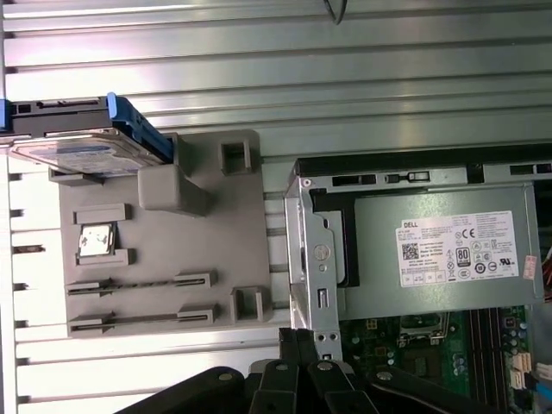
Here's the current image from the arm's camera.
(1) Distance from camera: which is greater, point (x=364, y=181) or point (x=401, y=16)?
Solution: point (x=401, y=16)
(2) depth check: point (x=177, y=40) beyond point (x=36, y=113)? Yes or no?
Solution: yes
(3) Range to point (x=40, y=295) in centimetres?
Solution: 36.5 centimeters
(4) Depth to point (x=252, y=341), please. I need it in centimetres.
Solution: 36.8 centimeters
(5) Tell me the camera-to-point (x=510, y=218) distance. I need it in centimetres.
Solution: 21.8 centimeters
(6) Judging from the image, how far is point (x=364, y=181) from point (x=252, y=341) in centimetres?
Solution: 24.0 centimeters
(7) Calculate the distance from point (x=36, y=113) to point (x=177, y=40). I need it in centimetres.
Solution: 21.1 centimeters
